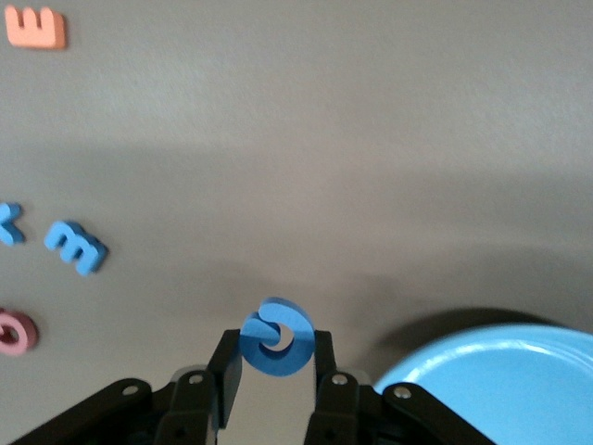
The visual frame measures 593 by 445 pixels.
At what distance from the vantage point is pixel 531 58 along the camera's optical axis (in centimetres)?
18.4

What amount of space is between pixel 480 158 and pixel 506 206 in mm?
31

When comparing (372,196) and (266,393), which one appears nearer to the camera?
(372,196)

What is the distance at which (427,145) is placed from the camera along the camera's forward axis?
20.0 cm

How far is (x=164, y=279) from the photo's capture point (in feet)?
0.793

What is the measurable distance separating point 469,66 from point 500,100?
0.98 inches

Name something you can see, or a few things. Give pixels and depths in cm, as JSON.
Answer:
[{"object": "blue letter", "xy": [274, 336], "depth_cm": 15.1}]

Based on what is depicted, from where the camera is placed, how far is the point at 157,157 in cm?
22.3

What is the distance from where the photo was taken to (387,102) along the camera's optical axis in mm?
198

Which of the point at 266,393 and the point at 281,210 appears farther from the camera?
the point at 266,393

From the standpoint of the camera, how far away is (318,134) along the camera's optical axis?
0.678 feet

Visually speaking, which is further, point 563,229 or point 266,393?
point 266,393

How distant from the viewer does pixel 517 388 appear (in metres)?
0.219

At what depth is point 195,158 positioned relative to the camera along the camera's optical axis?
220 mm

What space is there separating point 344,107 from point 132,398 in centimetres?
16.9

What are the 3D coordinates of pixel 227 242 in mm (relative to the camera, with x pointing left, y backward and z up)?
(46, -229, -10)

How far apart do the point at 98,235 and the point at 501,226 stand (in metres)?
0.254

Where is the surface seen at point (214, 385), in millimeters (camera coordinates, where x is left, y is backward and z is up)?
(27, -115, -51)
